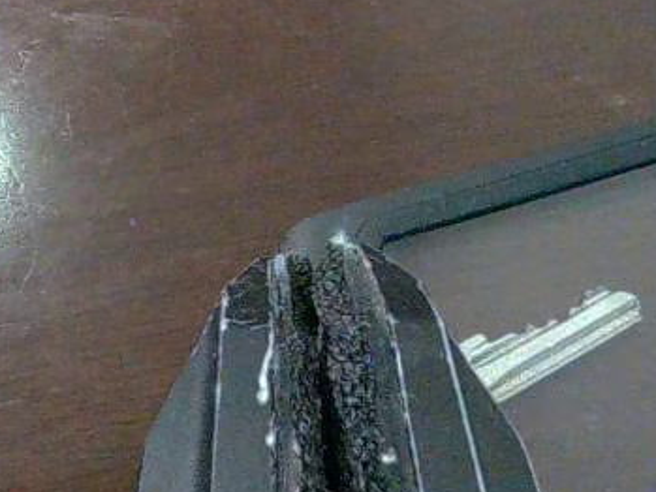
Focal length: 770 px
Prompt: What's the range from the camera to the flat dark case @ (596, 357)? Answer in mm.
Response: Around 129 millimeters.

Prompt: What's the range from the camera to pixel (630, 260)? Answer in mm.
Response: Around 139 millimeters.

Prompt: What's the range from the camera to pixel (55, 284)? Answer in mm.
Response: Around 107 millimeters.

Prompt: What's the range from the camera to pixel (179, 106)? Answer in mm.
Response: Around 121 millimeters.

